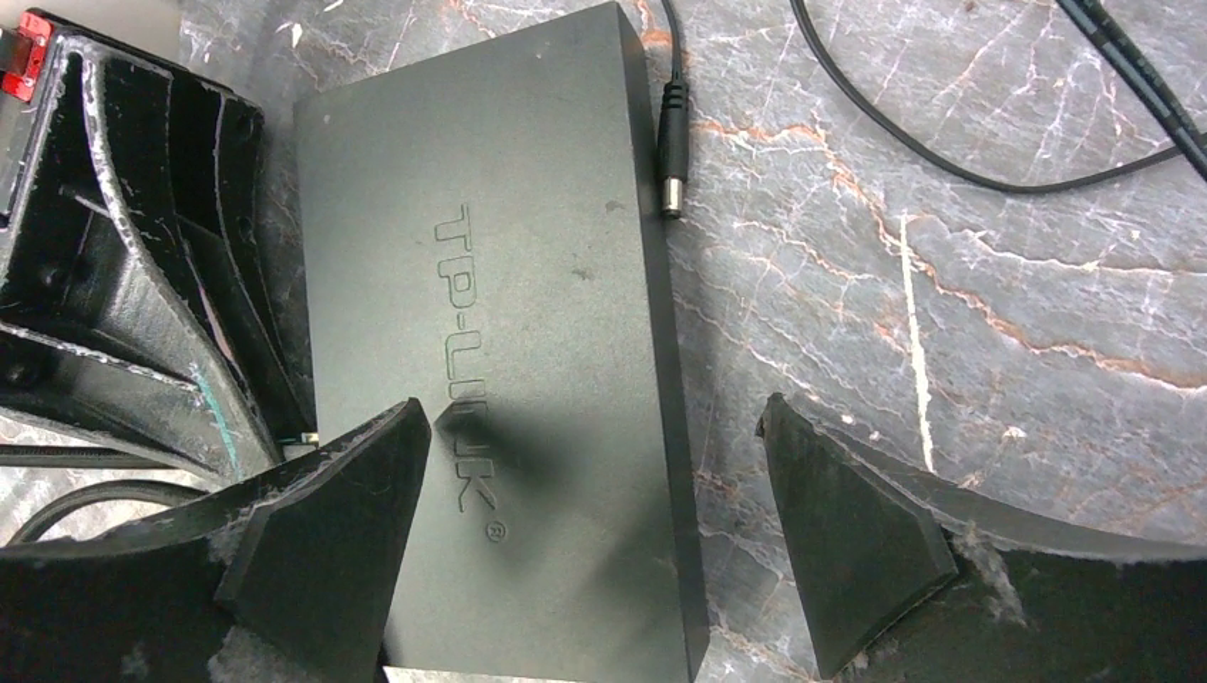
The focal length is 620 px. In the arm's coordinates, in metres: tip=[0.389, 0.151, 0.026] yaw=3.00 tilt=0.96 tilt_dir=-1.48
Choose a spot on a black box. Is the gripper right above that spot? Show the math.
Black box: pixel (488, 269)
Spot straight below the gripper: (593, 412)
Offset right in the picture ~ -0.025 m
Offset up in the picture ~ 0.035 m
Picture right, in the arm's axes = (cos(yaw), sin(yaw)) = (cos(3.00), sin(3.00)) = (-0.990, 0.141)
Picture up, in the arm's axes = (-sin(yaw), cos(yaw)) = (-0.141, -0.990)
Move = offset right * picture right + offset up * picture up = -0.025 * (-0.990, 0.141) + 0.035 * (-0.141, -0.990) = (0.020, -0.038) m
Target = tip + move = (0.389, 0.151) + (0.020, -0.038) = (0.409, 0.113) m
Distance to move = sqrt(0.020**2 + (-0.038)**2) = 0.043 m
Lined up (within 0.02 m)? 0.043 >= 0.02, so no
